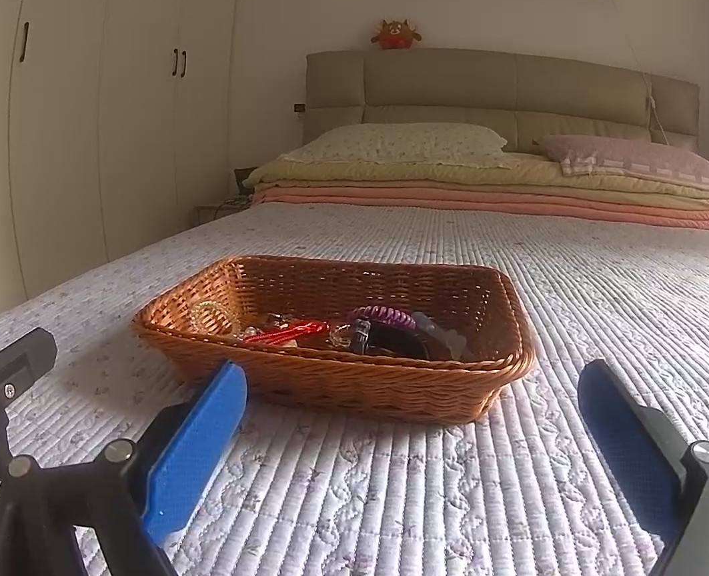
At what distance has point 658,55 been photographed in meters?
1.366

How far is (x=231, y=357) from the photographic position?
25.1 centimetres

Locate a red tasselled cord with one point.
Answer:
(289,333)

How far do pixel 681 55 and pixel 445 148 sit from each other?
5.004 ft

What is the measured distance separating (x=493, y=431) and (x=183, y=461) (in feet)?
0.761

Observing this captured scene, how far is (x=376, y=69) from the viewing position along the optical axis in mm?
1645

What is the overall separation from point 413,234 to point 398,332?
55.1cm

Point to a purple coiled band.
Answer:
[379, 318]

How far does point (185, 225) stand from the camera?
1.844 m

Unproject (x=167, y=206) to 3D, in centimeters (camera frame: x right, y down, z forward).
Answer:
(-85.4, -34.5, 169.4)

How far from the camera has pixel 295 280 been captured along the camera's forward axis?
42.3 centimetres

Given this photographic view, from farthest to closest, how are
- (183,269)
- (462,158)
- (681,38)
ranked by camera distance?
(681,38)
(462,158)
(183,269)

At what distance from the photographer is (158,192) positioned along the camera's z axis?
1.626 meters

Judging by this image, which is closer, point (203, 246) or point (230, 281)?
point (230, 281)

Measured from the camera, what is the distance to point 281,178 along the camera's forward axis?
4.188 feet

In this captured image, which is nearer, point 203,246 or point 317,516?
point 317,516

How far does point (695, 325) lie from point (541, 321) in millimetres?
206

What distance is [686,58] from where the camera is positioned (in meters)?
1.317

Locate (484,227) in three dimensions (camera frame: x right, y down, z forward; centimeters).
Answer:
(29.9, -14.0, 91.2)
